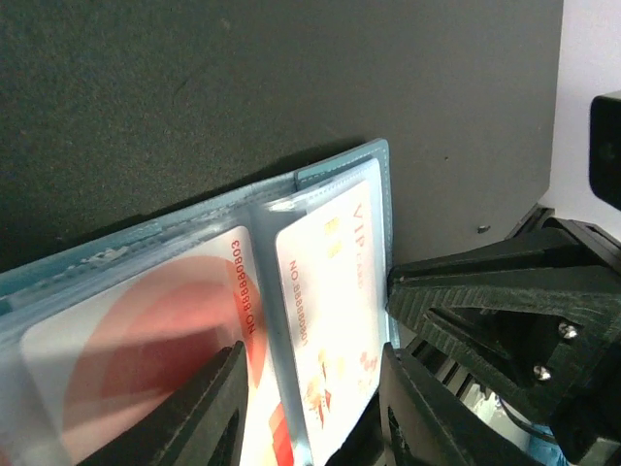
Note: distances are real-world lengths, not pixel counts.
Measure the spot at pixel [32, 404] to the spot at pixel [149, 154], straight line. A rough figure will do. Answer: Just about 2 in.
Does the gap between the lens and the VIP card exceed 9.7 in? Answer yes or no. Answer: no
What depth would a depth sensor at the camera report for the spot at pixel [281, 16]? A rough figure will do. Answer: About 4 in.
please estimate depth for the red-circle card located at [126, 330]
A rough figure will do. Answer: Around 3 in.
